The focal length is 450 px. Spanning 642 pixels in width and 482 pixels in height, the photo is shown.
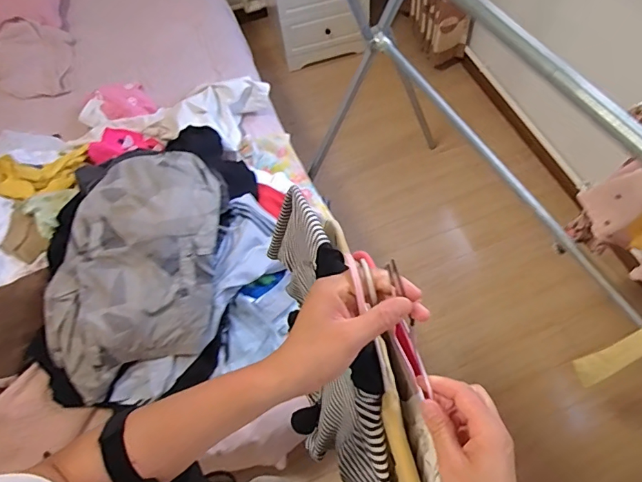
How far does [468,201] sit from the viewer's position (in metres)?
1.789

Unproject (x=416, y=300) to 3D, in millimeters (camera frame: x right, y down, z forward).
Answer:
(83, 52, 389)

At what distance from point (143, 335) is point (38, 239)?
37.4 centimetres

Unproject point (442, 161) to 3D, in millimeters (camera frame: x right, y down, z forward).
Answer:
(518, -339, 1904)

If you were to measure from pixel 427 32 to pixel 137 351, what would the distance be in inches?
71.11

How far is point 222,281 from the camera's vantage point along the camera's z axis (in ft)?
3.260

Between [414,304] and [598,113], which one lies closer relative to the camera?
[414,304]

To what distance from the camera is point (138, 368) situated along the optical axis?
0.948 metres

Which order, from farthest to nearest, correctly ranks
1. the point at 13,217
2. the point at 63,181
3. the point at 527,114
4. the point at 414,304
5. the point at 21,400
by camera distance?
the point at 527,114
the point at 63,181
the point at 13,217
the point at 21,400
the point at 414,304

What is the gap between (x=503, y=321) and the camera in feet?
5.025

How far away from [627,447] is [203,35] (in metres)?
1.882

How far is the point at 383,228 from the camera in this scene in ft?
5.873

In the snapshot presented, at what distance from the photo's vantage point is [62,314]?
92.8 centimetres

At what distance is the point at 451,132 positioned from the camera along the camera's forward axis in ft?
6.283

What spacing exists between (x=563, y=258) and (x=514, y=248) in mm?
174

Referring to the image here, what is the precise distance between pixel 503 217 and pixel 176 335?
51.00 inches

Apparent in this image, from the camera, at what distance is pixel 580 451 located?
1368 millimetres

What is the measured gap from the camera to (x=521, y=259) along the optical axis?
5.372 feet

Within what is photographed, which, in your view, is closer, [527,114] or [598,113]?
[598,113]

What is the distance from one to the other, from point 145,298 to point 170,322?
0.223 feet

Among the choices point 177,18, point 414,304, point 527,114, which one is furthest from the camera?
point 527,114

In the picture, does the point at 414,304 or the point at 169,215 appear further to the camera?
the point at 169,215

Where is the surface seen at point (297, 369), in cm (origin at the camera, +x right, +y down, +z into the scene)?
(-1.8, 10.2, 36.5)
